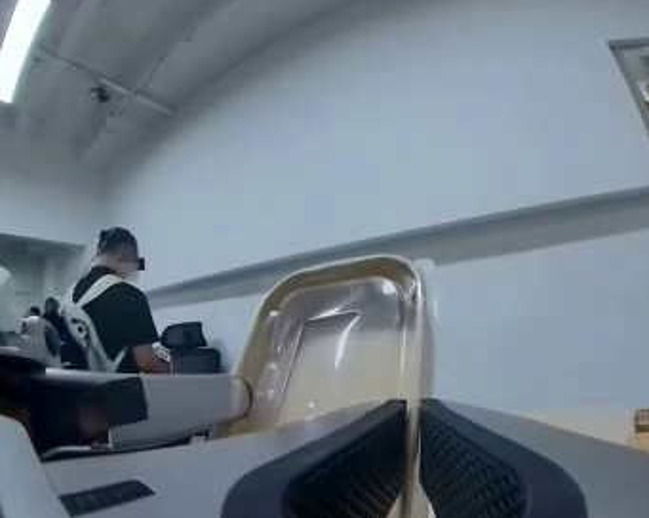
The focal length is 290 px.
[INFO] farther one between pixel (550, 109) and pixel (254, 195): Pixel (254, 195).
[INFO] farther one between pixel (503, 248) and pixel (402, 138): Pixel (402, 138).
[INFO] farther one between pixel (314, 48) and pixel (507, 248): Pixel (314, 48).
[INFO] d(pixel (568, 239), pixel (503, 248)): 11.4in.
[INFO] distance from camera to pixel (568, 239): 35.4in.
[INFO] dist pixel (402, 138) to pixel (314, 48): 37.6in.
